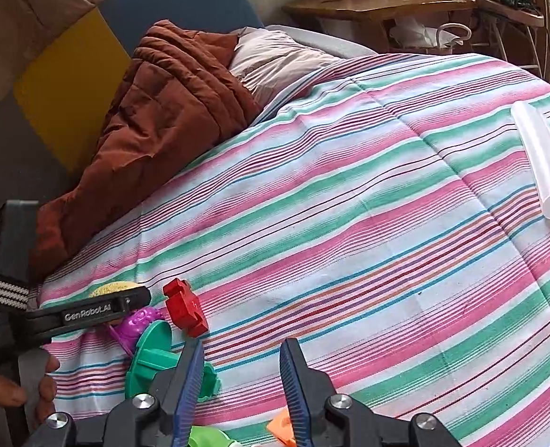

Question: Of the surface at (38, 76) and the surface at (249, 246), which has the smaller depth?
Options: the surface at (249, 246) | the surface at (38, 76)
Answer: the surface at (249, 246)

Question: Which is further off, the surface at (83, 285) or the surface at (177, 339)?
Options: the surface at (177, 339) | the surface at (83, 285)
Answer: the surface at (83, 285)

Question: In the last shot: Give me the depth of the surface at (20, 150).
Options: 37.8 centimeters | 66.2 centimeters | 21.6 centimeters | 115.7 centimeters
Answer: 66.2 centimeters

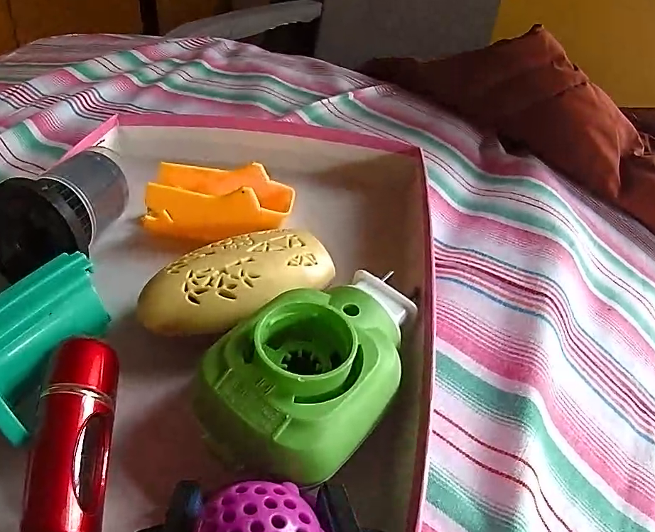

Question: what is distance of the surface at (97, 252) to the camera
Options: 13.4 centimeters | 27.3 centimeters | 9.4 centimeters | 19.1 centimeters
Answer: 19.1 centimeters

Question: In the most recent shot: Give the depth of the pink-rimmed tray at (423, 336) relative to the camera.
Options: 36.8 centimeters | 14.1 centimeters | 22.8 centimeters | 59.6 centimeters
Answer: 14.1 centimeters

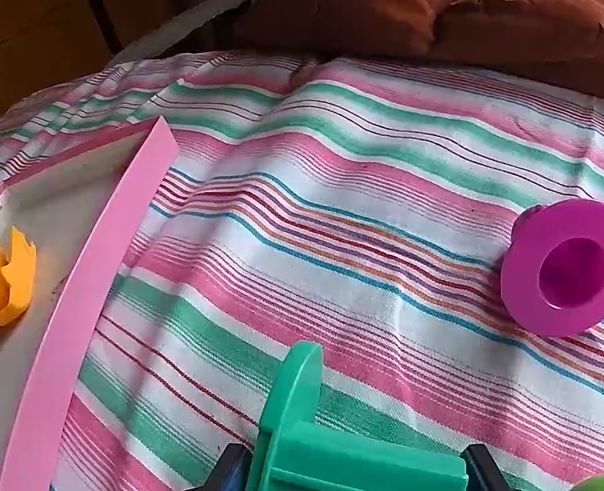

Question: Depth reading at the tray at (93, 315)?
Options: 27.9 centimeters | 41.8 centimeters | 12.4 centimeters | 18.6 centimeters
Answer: 18.6 centimeters

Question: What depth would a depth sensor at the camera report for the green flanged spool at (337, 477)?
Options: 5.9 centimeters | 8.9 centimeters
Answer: 8.9 centimeters

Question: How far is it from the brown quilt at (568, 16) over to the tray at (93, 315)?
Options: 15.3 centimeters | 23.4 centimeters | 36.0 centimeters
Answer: 36.0 centimeters

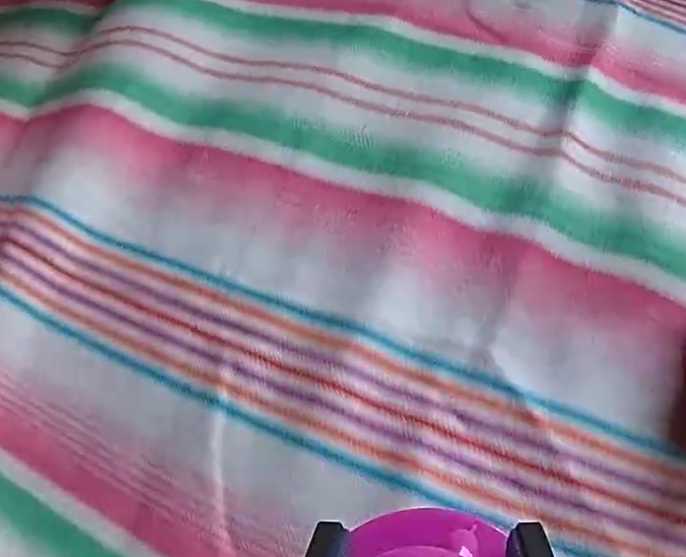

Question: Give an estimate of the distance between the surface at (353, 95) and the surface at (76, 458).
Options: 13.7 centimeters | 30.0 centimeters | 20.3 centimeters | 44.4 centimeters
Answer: 13.7 centimeters

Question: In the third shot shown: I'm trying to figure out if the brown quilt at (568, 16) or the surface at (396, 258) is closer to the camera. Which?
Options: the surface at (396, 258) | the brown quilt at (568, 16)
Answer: the surface at (396, 258)

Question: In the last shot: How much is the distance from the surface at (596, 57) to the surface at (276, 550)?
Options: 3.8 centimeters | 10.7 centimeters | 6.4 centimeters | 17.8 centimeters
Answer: 17.8 centimeters

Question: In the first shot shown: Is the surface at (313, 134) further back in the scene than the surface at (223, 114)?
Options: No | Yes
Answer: No

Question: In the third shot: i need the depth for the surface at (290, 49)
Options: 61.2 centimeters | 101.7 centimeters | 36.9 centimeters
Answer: 36.9 centimeters

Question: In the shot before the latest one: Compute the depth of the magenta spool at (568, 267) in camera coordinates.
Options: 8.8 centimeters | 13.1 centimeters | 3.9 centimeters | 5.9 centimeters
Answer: 13.1 centimeters

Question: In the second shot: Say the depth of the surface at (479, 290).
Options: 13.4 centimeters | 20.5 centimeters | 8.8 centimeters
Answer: 20.5 centimeters

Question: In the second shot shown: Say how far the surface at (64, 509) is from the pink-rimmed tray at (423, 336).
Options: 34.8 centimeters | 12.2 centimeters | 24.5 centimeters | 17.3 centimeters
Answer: 12.2 centimeters

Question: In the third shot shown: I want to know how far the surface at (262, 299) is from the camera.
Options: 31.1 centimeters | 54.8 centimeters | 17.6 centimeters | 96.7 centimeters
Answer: 17.6 centimeters

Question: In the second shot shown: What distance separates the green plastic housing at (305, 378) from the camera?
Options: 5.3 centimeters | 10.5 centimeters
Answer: 10.5 centimeters

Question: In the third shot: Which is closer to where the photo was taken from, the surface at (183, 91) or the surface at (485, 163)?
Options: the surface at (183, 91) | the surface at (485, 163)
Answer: the surface at (485, 163)

